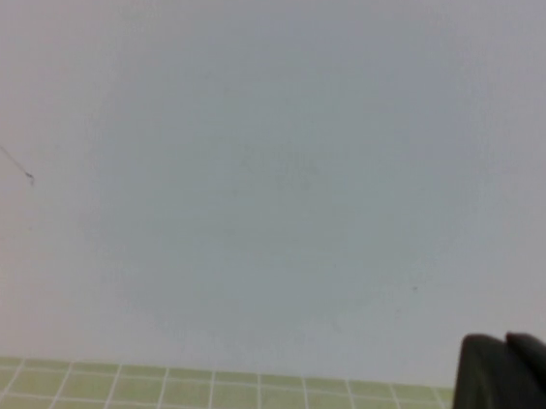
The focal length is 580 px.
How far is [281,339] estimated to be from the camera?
1.976 ft

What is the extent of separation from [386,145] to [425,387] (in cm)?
27.1

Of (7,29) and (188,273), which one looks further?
(188,273)

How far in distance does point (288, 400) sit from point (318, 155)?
24.3 cm

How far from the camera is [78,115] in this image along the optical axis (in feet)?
1.705

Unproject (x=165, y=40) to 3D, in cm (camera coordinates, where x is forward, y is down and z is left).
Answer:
(50.2, -14.1, 9.3)

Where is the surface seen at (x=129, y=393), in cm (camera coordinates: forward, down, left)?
(55.3, 18.0, 13.7)

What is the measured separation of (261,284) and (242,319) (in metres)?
0.044

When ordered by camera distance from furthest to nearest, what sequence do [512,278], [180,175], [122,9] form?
[512,278] > [180,175] > [122,9]

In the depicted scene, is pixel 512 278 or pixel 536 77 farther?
pixel 512 278

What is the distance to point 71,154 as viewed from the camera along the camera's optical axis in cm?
53.1

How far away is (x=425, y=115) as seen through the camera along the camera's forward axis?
20.99 inches

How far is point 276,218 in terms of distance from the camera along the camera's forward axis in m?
0.558

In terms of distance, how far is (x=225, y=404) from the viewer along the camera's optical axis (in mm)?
553

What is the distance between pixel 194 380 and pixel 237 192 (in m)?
0.198

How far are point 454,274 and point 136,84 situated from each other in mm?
357

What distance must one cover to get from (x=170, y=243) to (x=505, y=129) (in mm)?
330

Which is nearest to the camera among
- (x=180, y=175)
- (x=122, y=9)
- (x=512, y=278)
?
(x=122, y=9)

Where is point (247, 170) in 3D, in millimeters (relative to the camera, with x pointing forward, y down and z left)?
(541, -32, 24)

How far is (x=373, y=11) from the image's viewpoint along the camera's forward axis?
501mm

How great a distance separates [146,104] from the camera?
51.9 centimetres

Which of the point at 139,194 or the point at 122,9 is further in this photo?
the point at 139,194

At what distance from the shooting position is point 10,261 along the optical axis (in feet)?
1.839
